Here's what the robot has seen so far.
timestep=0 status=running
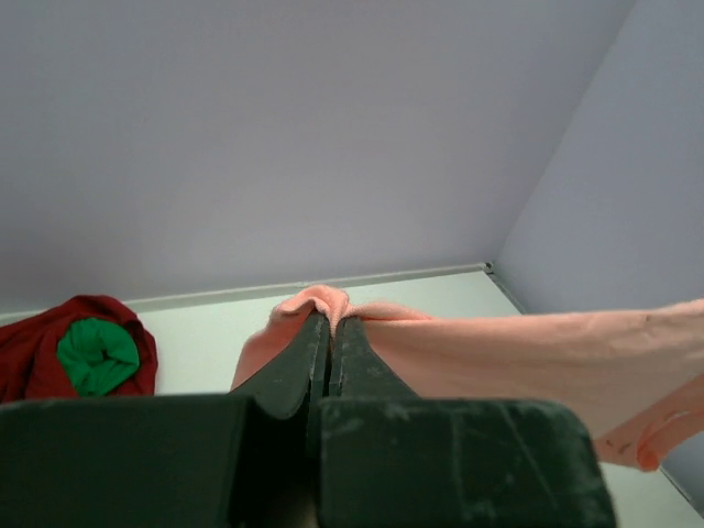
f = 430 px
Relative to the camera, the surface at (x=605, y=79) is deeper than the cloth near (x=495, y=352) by 69.1 centimetres.
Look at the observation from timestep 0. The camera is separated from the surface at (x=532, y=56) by 78.2 centimetres.
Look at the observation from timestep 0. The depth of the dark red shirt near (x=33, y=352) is 59.8 centimetres.
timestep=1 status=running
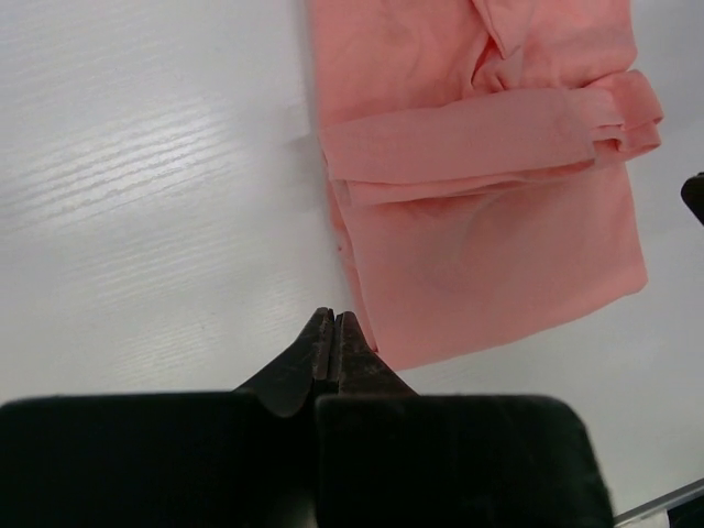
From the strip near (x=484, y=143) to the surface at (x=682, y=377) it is 29.4 centimetres.
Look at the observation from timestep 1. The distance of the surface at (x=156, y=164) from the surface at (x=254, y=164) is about 5.2 centimetres.
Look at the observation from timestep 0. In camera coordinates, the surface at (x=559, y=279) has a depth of 100.8 centimetres.
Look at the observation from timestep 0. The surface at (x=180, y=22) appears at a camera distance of 55.3 centimetres.
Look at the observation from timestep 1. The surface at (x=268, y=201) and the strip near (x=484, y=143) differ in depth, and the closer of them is the strip near (x=484, y=143).
